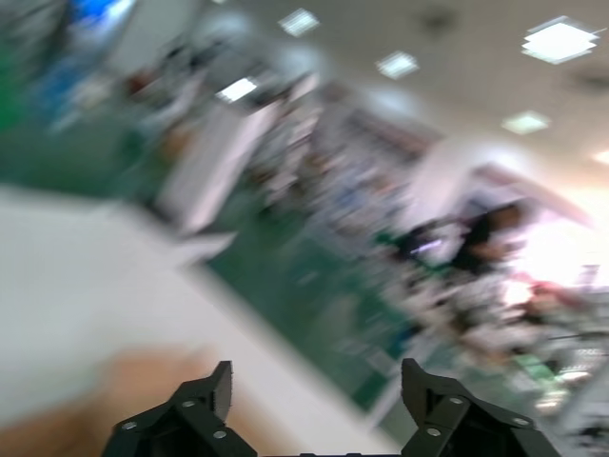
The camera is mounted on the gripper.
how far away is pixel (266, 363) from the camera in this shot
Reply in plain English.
The camera is separated from pixel (266, 363) by 64.4cm.

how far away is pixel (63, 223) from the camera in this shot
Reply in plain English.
The camera is separated from pixel (63, 223) by 67.7cm.

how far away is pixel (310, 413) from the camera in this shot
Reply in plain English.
The camera is separated from pixel (310, 413) by 58.3cm.

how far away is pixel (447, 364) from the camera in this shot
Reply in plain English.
The camera is separated from pixel (447, 364) by 343.5cm.

